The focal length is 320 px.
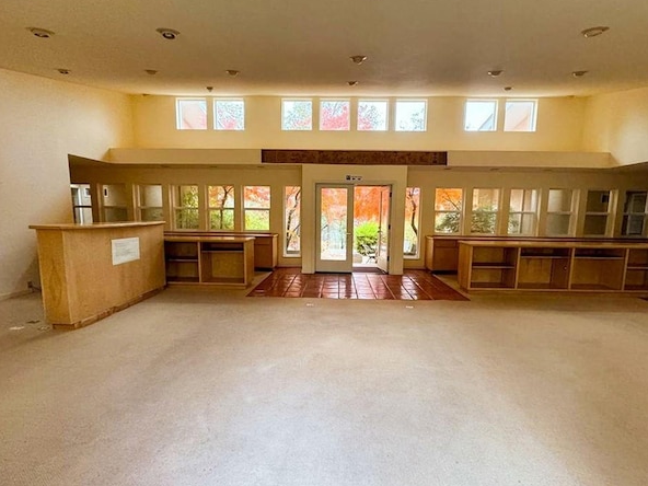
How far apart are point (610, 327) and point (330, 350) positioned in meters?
3.71

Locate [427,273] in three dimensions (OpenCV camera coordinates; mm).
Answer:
(2521, 734, 7828)

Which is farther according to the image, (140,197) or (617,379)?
(140,197)

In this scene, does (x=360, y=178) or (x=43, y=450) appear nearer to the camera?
(x=43, y=450)

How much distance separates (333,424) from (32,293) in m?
6.01

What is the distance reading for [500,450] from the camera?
1.97 m

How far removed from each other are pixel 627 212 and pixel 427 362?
8.74 metres

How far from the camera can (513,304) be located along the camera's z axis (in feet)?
16.8

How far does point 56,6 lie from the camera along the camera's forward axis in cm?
328

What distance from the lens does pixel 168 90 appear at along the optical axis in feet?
21.8

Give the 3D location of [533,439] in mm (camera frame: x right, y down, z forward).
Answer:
(1361, 1274, 2062)

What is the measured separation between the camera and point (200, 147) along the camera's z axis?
27.0 ft

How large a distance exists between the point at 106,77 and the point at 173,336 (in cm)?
485

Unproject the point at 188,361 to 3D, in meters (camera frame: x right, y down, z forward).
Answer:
(-1.30, 1.14, 3.14)

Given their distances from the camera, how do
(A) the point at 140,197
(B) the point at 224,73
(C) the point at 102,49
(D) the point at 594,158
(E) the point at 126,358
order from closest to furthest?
(E) the point at 126,358 → (C) the point at 102,49 → (B) the point at 224,73 → (D) the point at 594,158 → (A) the point at 140,197

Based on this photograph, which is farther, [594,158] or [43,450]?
[594,158]

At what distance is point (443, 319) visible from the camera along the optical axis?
14.5 ft

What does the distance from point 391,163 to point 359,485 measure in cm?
660

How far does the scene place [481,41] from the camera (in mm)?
3914

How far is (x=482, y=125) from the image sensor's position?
792cm

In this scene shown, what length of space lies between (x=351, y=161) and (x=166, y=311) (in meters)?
4.91

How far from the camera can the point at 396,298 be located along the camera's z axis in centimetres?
550

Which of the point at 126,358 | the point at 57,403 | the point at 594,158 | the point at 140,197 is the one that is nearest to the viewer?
the point at 57,403
